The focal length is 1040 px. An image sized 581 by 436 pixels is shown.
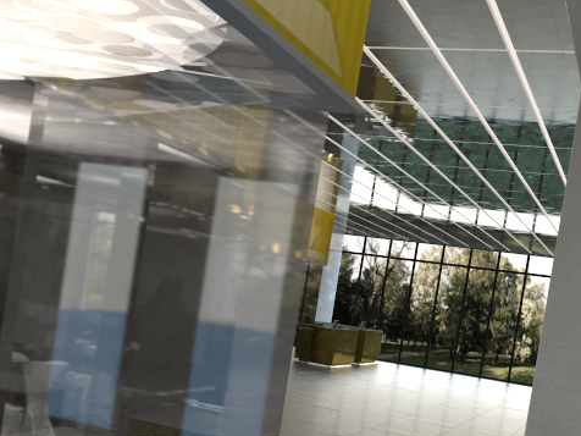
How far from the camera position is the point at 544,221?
3487 centimetres

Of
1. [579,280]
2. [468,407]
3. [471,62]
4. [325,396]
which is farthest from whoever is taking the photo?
[468,407]

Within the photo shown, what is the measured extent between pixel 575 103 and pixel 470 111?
6.13ft

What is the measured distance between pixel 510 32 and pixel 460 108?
4.85m

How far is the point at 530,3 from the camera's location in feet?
38.3

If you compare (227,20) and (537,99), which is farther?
(537,99)

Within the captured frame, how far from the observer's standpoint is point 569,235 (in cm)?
1280

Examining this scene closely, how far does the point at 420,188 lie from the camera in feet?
97.7

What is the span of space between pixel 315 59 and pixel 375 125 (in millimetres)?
14219

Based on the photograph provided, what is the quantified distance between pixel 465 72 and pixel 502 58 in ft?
3.44

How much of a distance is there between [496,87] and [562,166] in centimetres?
743

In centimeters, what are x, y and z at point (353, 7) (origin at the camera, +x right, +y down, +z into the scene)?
(34, -124, 667)

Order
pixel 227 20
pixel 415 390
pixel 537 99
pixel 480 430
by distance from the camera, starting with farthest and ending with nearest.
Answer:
pixel 415 390, pixel 480 430, pixel 537 99, pixel 227 20

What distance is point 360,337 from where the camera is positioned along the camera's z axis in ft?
155

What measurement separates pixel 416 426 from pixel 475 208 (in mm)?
9740

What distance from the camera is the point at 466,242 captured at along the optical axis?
4884 cm

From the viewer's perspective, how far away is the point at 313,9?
19.4 feet

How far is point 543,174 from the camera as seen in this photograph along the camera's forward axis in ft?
79.6

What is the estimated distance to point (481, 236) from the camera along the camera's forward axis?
44.2 m

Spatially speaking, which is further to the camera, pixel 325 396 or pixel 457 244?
pixel 457 244

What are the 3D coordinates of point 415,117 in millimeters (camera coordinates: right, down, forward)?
(2005, -1656, 19011)

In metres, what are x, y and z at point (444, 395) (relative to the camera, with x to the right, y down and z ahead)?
(4.96, 5.98, 36.91)

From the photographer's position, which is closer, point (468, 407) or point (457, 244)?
point (468, 407)
